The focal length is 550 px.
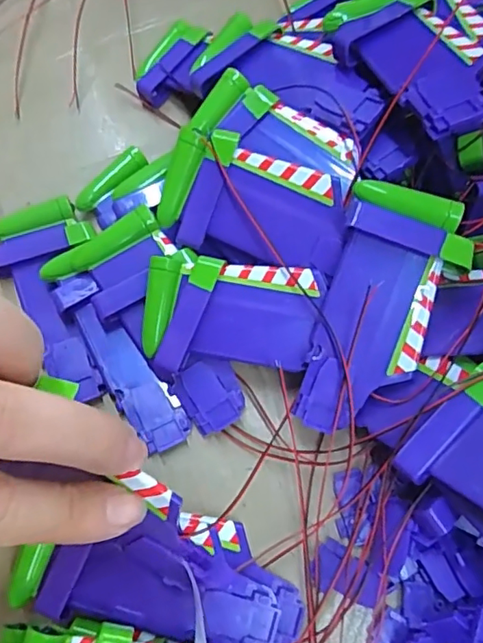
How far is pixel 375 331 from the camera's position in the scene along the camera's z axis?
19.9cm

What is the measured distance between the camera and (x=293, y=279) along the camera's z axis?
20.7 centimetres

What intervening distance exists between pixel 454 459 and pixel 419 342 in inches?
1.69

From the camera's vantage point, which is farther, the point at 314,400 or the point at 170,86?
the point at 170,86

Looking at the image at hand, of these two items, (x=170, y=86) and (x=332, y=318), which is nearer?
(x=332, y=318)

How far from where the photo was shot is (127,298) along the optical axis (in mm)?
215

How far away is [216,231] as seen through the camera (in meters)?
0.218

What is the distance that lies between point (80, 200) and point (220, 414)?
116 millimetres

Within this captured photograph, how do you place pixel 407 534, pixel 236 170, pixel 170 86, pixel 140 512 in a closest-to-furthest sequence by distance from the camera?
1. pixel 140 512
2. pixel 407 534
3. pixel 236 170
4. pixel 170 86

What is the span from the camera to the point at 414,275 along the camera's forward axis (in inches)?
7.66

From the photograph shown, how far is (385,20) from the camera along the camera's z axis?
0.746 feet

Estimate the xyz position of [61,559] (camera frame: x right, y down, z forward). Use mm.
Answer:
(-61, 81, 184)

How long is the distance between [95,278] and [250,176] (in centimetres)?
7.3

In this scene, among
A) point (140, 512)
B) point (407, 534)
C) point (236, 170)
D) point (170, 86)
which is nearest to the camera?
point (140, 512)

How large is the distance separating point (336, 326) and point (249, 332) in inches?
1.29

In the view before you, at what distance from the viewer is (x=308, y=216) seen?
208 millimetres

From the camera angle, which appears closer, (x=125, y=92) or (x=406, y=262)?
(x=406, y=262)

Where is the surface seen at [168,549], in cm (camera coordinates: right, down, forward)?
(-2.3, 7.1, 16.9)

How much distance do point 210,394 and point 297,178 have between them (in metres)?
0.088

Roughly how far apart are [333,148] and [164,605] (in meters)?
0.180

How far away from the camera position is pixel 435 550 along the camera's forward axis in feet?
0.627

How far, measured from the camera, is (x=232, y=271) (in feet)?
0.684

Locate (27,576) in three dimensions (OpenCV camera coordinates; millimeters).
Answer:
(-73, 87, 185)
